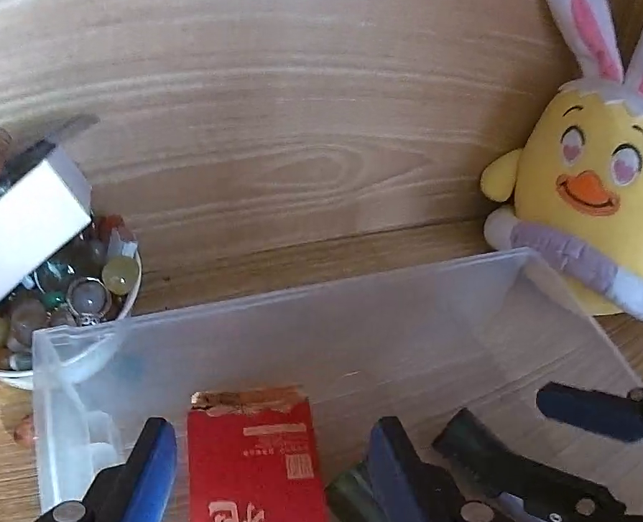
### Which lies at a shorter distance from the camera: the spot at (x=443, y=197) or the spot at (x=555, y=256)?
spot at (x=555, y=256)

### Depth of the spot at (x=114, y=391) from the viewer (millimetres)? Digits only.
177

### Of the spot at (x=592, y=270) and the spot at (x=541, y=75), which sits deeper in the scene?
spot at (x=541, y=75)

